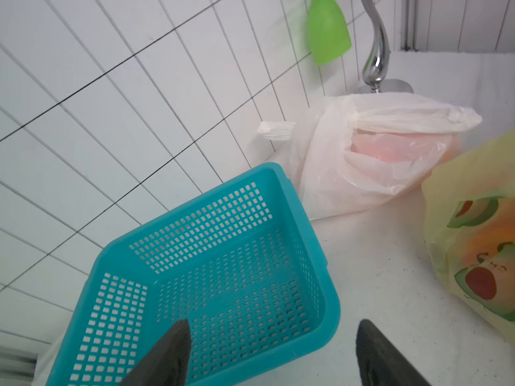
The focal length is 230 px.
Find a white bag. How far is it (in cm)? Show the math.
Pixel: (364, 147)
Edge pixels: (358, 94), (397, 194)
Size in the image = √((397 − 358)² + (194 − 94)²) = 107 px
True size ≈ 16.5 cm
Depth = focal length × true size / size in the image = 230 × 16.5 / 107 = 35.5 cm
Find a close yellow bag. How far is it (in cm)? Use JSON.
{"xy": [503, 253], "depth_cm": 19.5}
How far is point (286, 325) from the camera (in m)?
0.292
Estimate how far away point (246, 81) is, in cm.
47.5
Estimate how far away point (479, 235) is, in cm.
21.1
